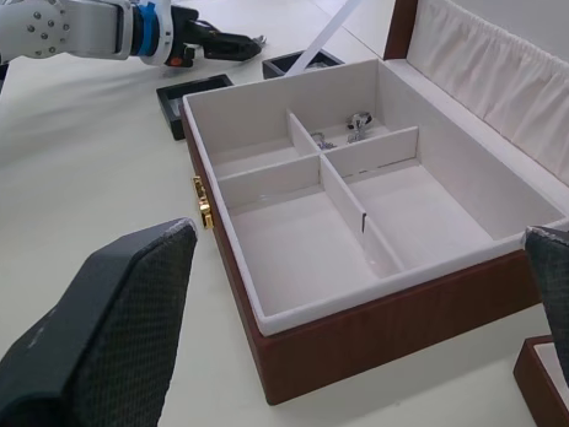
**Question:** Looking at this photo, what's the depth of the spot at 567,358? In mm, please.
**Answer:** Maybe 83 millimeters.

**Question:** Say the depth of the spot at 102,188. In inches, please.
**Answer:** Estimated at 15.0 inches.

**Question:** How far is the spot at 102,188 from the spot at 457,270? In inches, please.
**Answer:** Approximately 11.0 inches.

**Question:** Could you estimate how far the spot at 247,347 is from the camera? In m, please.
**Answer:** Somewhere near 0.260 meters.

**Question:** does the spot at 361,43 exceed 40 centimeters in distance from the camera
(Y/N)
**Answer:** Y

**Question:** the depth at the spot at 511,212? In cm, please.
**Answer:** That's 27.0 centimeters.

